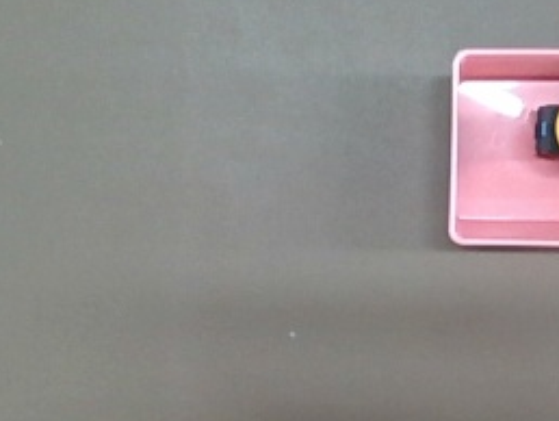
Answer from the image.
Does the spot at pixel [46, 126] sit beyond the 30 cm mark from the camera?
Yes.
Estimate how far from the lens the spot at pixel [521, 16] is.
53.5 cm.
Based on this photo, what's the distance between the spot at pixel [14, 172] and the spot at pixel [183, 176]?
11.3 cm.
Distance of the spot at pixel [458, 274] from the lens?
54.6 cm.
Say how far the spot at pixel [521, 16] is from the spot at pixel [458, 274].
16.8 cm.
The spot at pixel [284, 291] to the spot at pixel [456, 5], how far?
21.4 cm.
Camera-to-spot at pixel [14, 172] range?
57.4 cm.
What distance separates the spot at pixel [456, 5] from the camera?
53.9 cm.
